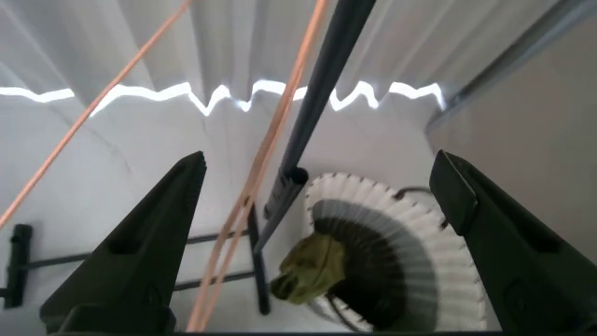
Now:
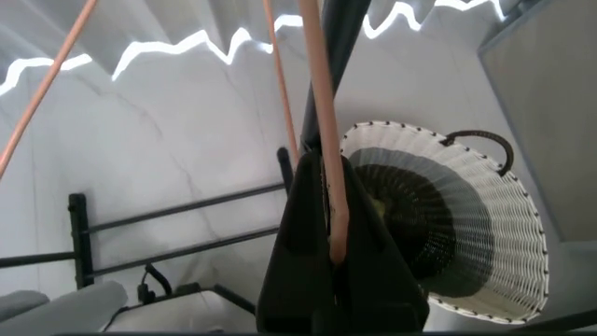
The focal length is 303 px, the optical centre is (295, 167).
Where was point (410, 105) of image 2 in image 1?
[368, 169]
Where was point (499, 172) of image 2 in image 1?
[441, 225]
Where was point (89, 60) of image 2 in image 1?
[70, 95]
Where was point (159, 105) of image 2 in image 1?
[132, 145]
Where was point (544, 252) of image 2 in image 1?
[480, 300]
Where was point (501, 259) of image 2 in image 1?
[445, 310]
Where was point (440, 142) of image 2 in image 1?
[393, 196]
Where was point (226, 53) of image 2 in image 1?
[205, 105]
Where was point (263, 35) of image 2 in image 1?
[241, 94]
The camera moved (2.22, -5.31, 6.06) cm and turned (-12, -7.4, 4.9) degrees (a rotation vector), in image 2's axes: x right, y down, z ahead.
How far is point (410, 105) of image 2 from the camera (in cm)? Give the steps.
In image 1: (368, 169)
Lens distortion: small
Without the rotation = (368, 169) rotated by (12, 7.4, -4.9) degrees = (410, 95)
Parallax in y = 95 - 105 = -10 px
Pixels from centre = 95 - 167 = -72 px
Depth = (focal length * move down - pixels from centre * move ahead) / parallax = (303 * (-5.31) - (-72) * 6.06) / (-10) = (-1608.93 - (-436.32)) / (-10) = -1172.61 / (-10) = 117.3 cm
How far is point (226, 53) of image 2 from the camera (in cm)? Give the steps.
In image 1: (205, 105)
Lens distortion: small
Without the rotation = (205, 105) rotated by (12, 7.4, -4.9) degrees = (234, 45)
Parallax in x = 234 - 226 = 8 px, too small to triangulate
Estimated depth ~ 116.1 cm
